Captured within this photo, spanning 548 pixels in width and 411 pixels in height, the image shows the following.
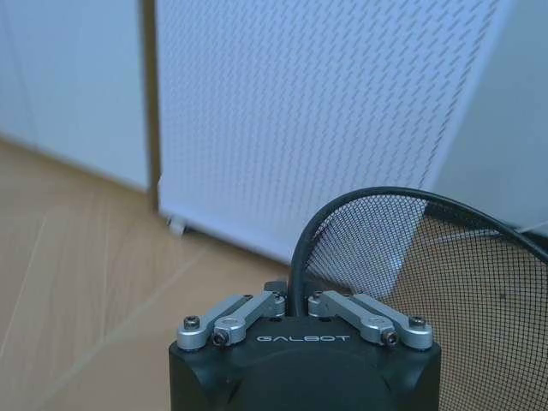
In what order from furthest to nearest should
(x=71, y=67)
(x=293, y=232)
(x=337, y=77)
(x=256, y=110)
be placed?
(x=71, y=67)
(x=293, y=232)
(x=256, y=110)
(x=337, y=77)

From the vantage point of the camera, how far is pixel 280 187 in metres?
0.66

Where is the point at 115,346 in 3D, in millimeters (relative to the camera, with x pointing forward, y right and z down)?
(574, -275, 234)

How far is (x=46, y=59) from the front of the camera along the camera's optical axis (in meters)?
0.81

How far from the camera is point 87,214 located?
87.7cm

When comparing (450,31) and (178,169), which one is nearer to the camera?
(450,31)

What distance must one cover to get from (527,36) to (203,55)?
30.93 inches

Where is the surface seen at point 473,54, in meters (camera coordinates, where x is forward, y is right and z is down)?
(0.453, 0.266, -0.210)

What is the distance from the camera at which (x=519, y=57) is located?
841mm

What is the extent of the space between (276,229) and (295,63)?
0.32 meters

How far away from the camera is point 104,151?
85.9 centimetres

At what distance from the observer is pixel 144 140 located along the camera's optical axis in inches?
31.22

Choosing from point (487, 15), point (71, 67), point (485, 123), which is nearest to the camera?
point (487, 15)

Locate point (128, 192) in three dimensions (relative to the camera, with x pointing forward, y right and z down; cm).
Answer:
(99.5, -43.7, -5.1)

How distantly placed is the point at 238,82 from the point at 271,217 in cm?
26.6

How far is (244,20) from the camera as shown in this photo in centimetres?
54.7

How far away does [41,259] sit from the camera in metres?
0.72

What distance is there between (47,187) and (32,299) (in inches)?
17.38

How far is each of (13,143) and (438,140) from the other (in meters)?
1.17

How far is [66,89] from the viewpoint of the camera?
82.1 cm

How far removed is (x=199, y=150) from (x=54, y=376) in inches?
18.13

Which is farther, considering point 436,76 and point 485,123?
point 485,123

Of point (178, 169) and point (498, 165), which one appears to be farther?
point (498, 165)
